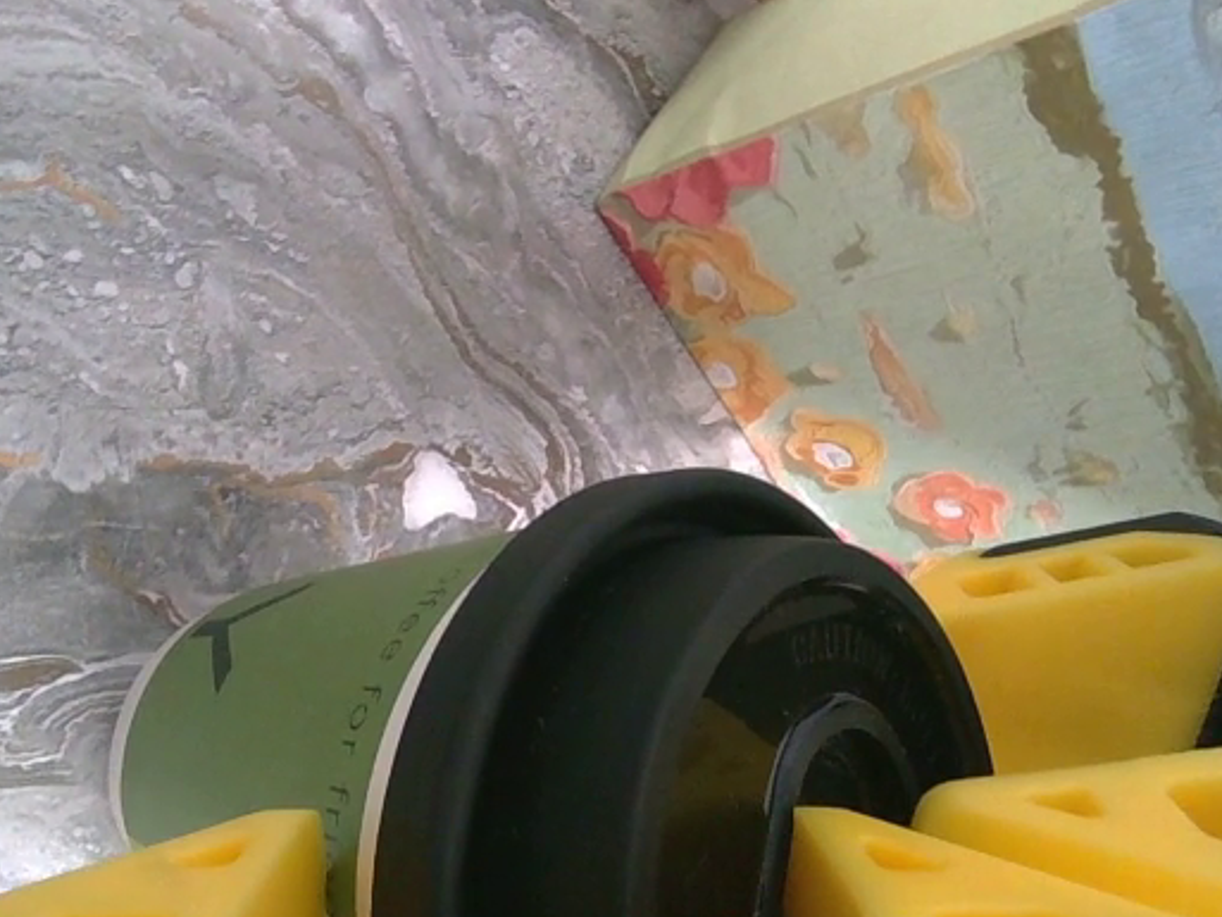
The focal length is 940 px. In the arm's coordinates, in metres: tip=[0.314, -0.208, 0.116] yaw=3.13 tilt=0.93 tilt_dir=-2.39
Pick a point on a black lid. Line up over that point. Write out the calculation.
Black lid: pixel (644, 772)
Where the gripper would land: (551, 862)
Error right in the picture ≈ -0.006 m (measured in the arm's xy plane; from this camera angle, the point appears right of the landing spot)
Error up in the picture ≈ 0.011 m
Picture right, in the arm's axes = (cos(yaw), sin(yaw)) = (cos(3.13), sin(3.13)) = (-1.000, 0.012)
Picture up, in the arm's axes = (-sin(yaw), cos(yaw)) = (-0.012, -1.000)
Move = error right × picture right + error up × picture up = -0.006 × (-1.000, 0.012) + 0.011 × (-0.012, -1.000) = (0.006, -0.011) m
New position = tip + move = (0.314, -0.208) + (0.006, -0.011) = (0.320, -0.219) m
Distance to move = √(0.006² + (-0.011)²) = 0.013 m
Lined up already (within 0.02 m)? 0.013 < 0.02, so yes
